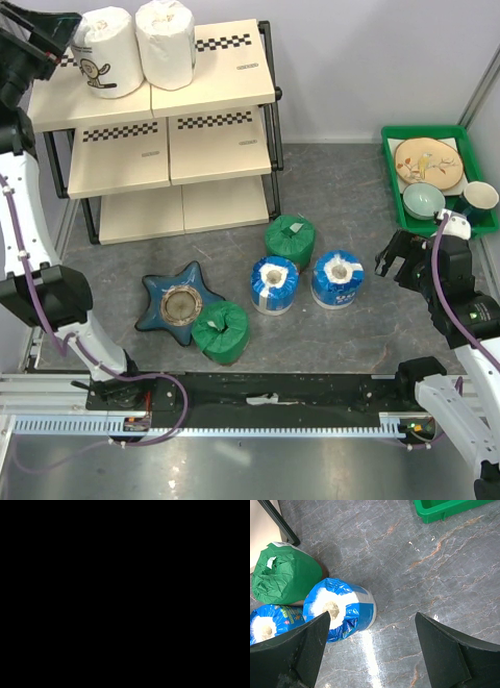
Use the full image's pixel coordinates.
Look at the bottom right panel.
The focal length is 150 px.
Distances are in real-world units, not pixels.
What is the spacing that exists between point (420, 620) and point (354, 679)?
28.5 cm

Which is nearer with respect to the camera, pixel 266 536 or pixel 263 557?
pixel 263 557

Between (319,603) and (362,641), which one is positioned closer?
(319,603)

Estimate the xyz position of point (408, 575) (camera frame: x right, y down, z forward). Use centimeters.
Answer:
(7.5, -4.0, 33.0)

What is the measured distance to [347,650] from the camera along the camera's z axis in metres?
0.356

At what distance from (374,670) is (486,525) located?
37.6cm

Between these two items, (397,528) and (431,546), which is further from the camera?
(397,528)

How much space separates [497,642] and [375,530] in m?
0.338

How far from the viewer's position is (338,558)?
1.259 feet

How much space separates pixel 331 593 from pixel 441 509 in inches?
9.45

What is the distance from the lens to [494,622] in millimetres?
278

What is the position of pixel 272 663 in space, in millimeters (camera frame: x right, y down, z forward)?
(-44, 30, 65)

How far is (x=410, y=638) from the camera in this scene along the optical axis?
0.318 metres

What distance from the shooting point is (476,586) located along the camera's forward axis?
0.291 metres

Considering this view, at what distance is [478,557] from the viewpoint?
29.5cm

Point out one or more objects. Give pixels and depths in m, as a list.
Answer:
- tabletop (367, 652): 0.342 m

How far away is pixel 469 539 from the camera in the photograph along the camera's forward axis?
0.992ft

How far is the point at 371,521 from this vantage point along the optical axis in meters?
0.367
